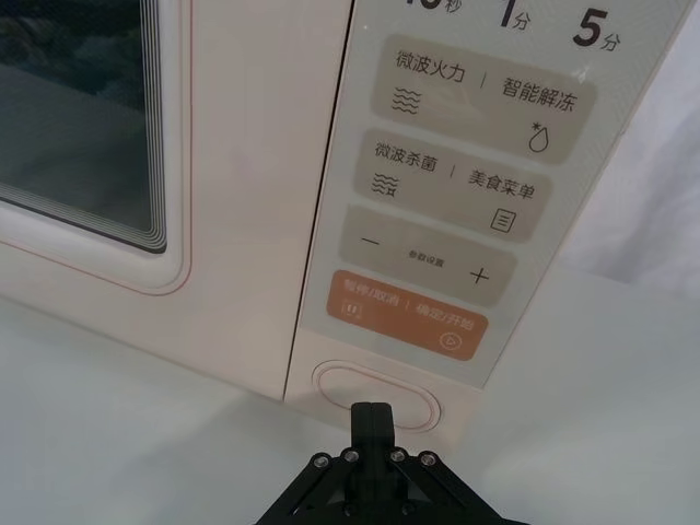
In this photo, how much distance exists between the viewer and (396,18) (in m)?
0.114

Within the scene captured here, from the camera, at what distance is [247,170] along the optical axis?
0.150m

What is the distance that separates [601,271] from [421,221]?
1.456 ft

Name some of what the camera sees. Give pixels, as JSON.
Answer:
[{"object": "button", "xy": [380, 395]}]

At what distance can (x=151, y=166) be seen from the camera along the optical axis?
16.5 cm

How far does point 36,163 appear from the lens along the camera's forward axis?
184mm

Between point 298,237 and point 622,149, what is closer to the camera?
point 298,237

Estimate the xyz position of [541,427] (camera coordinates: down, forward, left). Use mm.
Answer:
(93, 246, -111)

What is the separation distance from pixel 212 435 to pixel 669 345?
355 mm

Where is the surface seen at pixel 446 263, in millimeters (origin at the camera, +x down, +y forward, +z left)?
(-1, 146, -33)

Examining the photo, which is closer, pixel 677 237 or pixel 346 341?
pixel 346 341

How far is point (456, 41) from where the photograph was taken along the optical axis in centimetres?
11.3

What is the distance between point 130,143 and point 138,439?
0.128 m

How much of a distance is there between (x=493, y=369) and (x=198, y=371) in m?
0.150

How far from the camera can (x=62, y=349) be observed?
222mm

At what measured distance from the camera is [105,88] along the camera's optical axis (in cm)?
15.6

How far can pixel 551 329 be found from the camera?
1.079 ft

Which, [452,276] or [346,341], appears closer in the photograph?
[452,276]
